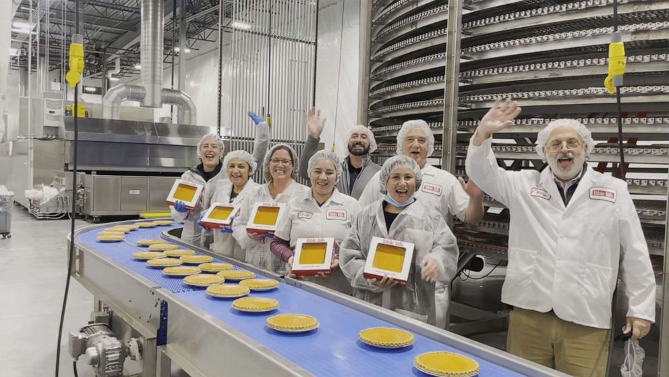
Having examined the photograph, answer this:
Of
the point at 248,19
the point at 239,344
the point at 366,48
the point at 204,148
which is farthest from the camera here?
the point at 248,19

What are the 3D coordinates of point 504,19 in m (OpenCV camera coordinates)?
(0.98, -0.97, 2.88)

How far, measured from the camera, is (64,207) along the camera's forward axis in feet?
29.3

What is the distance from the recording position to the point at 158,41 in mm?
8953

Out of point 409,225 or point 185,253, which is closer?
point 409,225

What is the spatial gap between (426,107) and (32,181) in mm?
8438

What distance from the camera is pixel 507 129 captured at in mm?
2852

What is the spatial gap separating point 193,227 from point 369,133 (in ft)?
4.43

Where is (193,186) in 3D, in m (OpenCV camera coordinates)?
(-0.86, -0.01, 3.03)

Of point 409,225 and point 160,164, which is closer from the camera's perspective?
point 409,225

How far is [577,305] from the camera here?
1.81 meters

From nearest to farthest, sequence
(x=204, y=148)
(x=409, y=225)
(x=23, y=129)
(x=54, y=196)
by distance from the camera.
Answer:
(x=409, y=225), (x=204, y=148), (x=54, y=196), (x=23, y=129)

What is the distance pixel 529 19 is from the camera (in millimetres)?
2764

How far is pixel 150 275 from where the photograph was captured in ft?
6.66

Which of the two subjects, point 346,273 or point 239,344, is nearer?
point 239,344

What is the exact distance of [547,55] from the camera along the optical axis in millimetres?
2867

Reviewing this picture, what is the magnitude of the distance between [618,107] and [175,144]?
8397 mm

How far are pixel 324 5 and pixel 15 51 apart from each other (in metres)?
8.72

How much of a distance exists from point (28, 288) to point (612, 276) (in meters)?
4.70

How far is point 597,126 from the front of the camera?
98.2 inches

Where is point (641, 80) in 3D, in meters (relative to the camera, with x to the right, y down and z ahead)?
(1.53, -0.54, 2.49)

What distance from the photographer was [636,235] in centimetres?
179

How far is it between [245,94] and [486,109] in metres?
3.75
